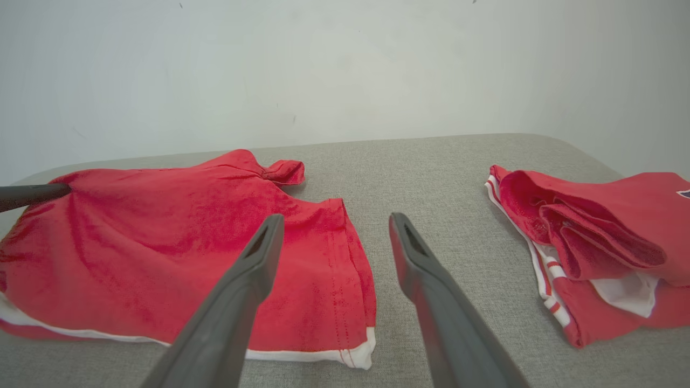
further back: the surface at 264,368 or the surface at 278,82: surface at 278,82
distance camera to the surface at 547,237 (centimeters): 20
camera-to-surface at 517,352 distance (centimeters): 16
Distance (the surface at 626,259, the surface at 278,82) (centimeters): 62
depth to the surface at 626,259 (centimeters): 15
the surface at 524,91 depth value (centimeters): 57
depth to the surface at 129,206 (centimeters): 23
